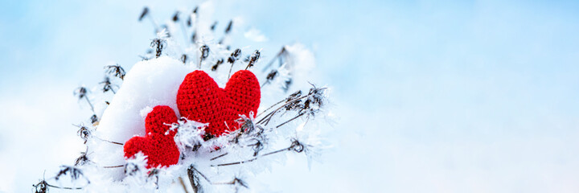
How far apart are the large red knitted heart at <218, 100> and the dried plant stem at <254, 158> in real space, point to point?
The Euclidean distance from the large red knitted heart at <218, 100> to the dried plant stem at <254, 158> measures 0.041 m.

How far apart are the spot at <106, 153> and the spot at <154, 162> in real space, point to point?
The Euclidean distance from the spot at <106, 153> to the spot at <154, 162> measures 0.032 m.

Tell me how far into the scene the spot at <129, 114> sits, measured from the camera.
From the viewpoint of this photo, the spot at <129, 114> is 0.274 m away.

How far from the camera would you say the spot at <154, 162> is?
The distance from the camera to the spot at <154, 162> is 0.259 m.

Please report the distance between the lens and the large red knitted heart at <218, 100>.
Measured from the camera, the large red knitted heart at <218, 100> is 0.266 m away.

